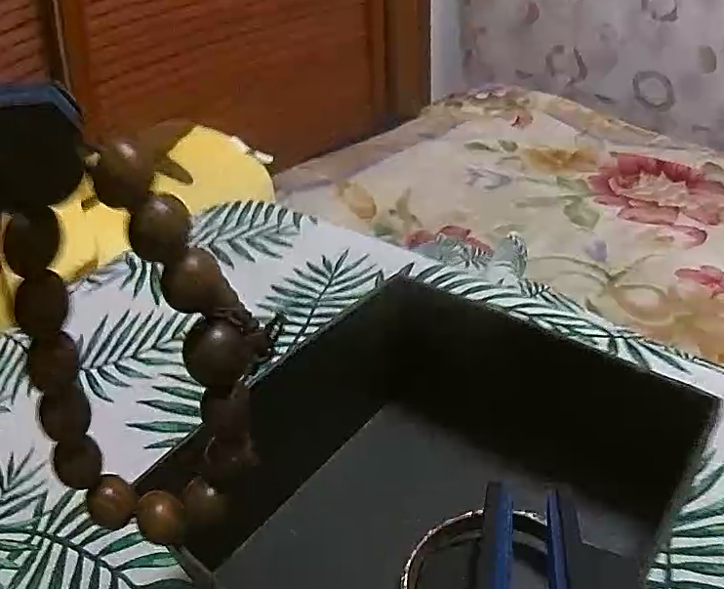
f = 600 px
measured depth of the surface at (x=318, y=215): 90.2 centimetres
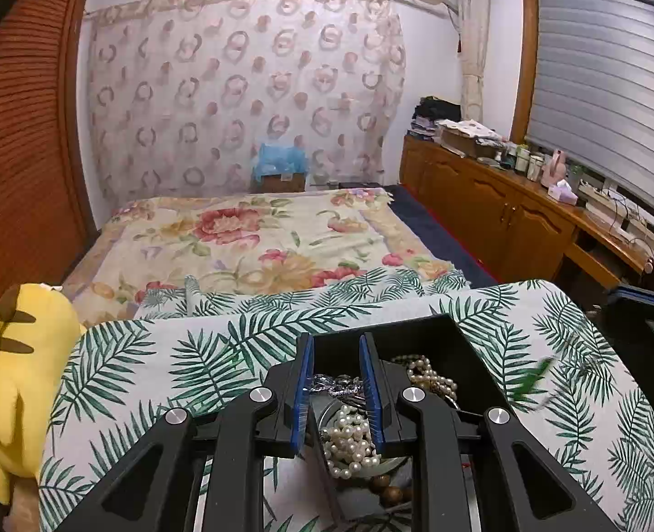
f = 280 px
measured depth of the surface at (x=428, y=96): 186.4 centimetres
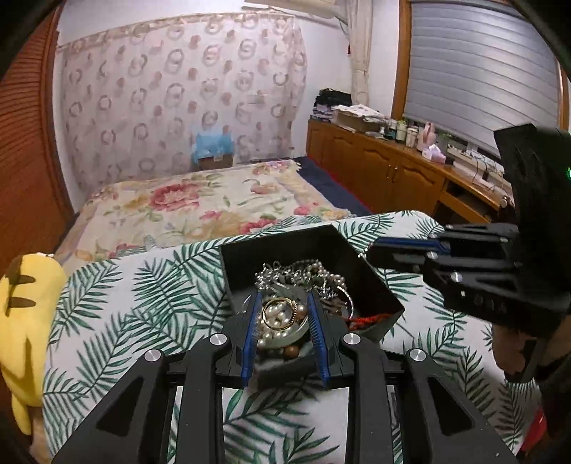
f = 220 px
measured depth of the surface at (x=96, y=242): 62.2 centimetres
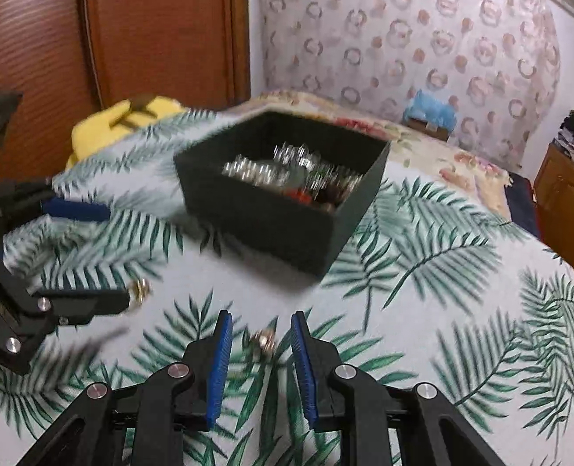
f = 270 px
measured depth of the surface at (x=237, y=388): 12.2 centimetres
